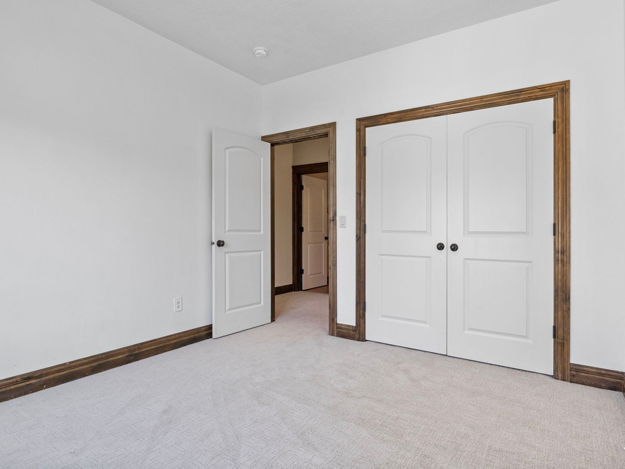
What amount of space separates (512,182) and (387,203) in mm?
995

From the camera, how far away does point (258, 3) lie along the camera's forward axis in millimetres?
2671

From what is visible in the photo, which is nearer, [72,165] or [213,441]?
[213,441]

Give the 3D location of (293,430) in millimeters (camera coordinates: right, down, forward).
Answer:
(-96, 1003, 1905)

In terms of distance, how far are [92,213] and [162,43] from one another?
5.22ft

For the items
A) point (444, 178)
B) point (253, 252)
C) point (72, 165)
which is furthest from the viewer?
point (253, 252)

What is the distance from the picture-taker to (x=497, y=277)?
288cm

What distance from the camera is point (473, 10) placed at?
279 cm

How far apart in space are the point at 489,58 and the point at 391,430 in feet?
9.03

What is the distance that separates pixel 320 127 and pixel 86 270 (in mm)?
2443

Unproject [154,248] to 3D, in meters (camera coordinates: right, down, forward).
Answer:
(-1.34, 0.12, 3.10)

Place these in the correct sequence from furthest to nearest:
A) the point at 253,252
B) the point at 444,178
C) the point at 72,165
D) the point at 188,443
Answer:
1. the point at 253,252
2. the point at 444,178
3. the point at 72,165
4. the point at 188,443

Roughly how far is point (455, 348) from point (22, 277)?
3.16m

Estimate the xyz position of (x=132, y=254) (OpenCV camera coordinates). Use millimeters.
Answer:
(-1439, 159, 2937)

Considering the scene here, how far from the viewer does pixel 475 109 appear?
297 cm

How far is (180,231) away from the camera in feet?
10.9

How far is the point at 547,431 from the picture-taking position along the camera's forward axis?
1919 millimetres

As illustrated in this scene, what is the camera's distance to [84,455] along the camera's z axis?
1667 mm

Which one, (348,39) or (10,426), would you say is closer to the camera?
(10,426)

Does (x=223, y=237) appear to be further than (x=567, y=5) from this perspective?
Yes

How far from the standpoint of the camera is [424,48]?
3.21 meters

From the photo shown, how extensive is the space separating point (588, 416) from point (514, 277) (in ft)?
3.26

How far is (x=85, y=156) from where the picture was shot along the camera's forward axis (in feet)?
8.63
